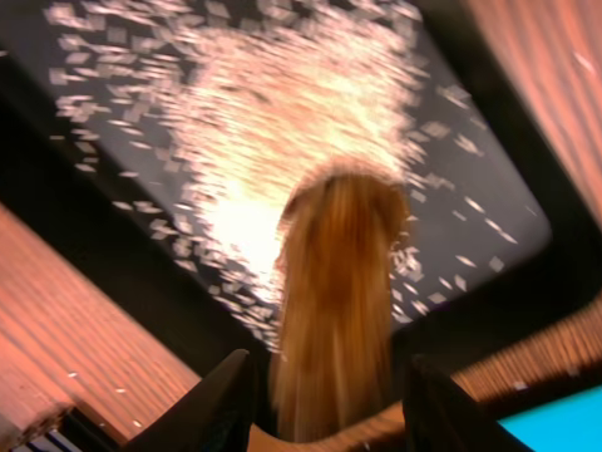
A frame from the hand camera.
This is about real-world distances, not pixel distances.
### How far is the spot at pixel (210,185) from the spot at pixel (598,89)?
177 mm

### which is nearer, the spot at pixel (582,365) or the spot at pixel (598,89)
the spot at pixel (598,89)

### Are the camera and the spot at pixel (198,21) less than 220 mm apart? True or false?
true

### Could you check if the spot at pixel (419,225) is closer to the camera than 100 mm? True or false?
false

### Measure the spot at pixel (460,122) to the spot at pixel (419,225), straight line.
52 mm

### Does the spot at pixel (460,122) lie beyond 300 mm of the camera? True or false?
false

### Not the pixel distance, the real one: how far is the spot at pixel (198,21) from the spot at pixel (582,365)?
265 mm

